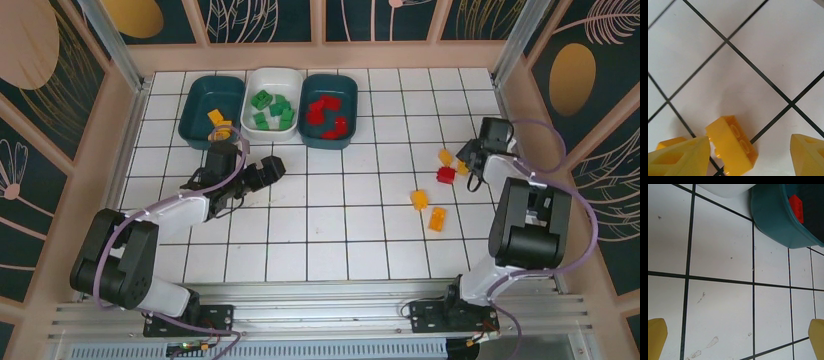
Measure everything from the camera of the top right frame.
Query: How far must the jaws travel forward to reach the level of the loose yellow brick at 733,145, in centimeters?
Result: 1.9
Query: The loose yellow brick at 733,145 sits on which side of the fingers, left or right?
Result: left
